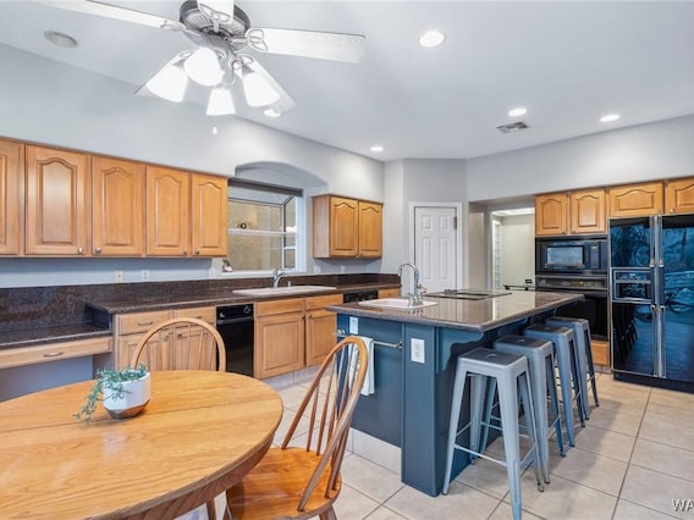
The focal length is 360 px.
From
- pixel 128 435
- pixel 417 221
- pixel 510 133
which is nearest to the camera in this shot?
pixel 128 435

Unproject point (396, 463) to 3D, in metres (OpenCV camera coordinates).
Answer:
(0.30, 1.24, 2.20)

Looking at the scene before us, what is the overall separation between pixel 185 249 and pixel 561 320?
3.27m

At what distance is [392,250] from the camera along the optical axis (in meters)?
5.16

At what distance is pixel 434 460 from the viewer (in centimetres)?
194

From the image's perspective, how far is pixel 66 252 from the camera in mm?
2657

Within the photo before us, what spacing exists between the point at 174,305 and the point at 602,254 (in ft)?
14.1

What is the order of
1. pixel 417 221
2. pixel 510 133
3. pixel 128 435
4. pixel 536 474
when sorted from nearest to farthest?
pixel 128 435 → pixel 536 474 → pixel 510 133 → pixel 417 221

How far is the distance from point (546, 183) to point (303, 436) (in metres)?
3.96

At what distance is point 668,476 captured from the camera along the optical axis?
208 centimetres

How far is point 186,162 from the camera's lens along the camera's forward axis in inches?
129

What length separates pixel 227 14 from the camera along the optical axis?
1.58m

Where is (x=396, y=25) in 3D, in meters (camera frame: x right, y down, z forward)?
(0.30, -1.44, 2.22)

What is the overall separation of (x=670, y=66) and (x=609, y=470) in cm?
288

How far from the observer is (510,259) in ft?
20.1

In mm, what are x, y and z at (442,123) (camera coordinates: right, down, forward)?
(1016, -1441, 3825)

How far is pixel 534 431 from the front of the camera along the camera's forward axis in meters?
1.96

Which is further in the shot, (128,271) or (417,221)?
(417,221)

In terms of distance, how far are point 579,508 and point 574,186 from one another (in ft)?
11.4

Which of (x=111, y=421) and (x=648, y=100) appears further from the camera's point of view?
(x=648, y=100)

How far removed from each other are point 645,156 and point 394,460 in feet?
13.0

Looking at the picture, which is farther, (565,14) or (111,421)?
(565,14)

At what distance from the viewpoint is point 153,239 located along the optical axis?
3.09 meters
